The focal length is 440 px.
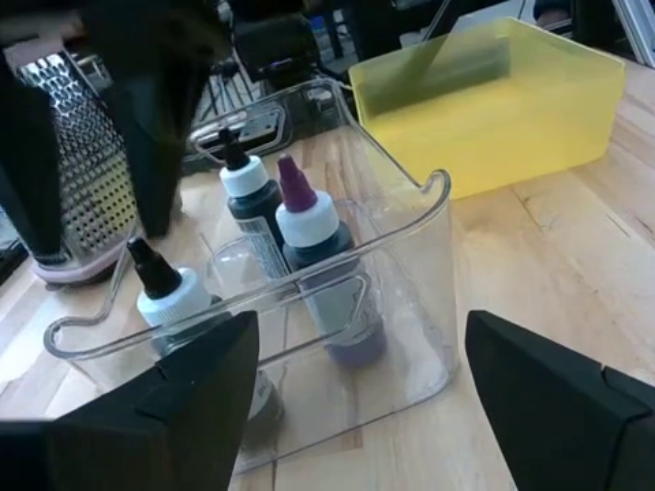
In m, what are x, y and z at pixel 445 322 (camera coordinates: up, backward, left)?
(-0.034, -0.196, -0.052)

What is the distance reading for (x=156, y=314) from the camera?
17.6 cm

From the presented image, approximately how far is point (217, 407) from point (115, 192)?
40.0cm

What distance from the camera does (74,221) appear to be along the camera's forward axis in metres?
0.395

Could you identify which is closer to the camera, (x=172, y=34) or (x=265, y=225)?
(x=172, y=34)

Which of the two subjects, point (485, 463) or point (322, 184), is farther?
point (322, 184)

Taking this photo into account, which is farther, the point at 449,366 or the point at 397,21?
the point at 397,21

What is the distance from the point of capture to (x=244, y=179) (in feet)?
0.865

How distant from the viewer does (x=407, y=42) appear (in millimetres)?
850

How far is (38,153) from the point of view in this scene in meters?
0.172

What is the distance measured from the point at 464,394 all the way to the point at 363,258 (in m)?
0.104

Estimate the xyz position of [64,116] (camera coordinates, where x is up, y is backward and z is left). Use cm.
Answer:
(11.4, -38.7, 23.1)

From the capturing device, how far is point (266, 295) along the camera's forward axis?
0.499ft

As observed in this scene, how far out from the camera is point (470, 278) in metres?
0.273

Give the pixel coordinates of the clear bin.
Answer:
(416, 273)

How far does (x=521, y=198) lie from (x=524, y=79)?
0.214 m

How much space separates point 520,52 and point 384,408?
1.358 feet

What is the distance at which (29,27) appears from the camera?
0.159 meters
